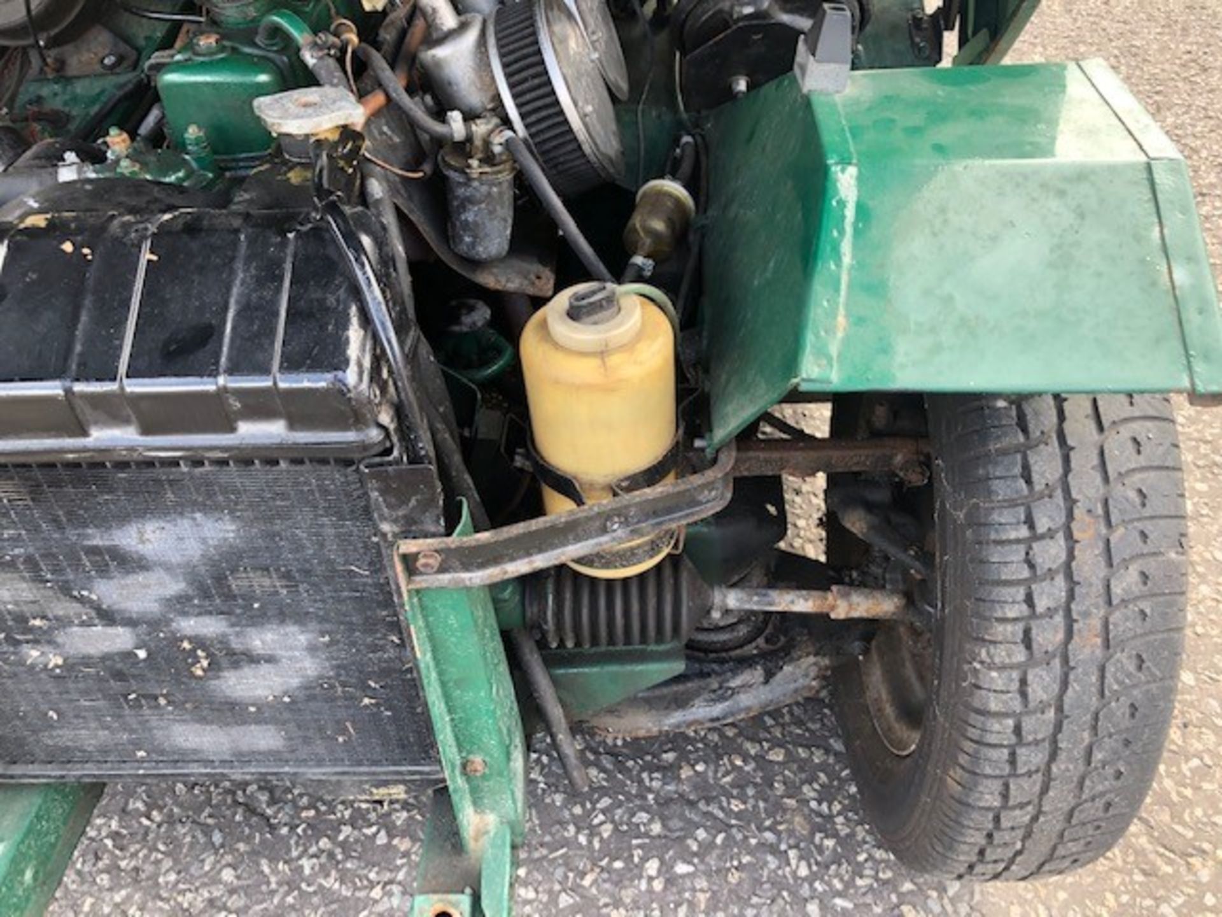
(1) What depth does the camera see the car tire at in feet?
Solution: 4.2 feet
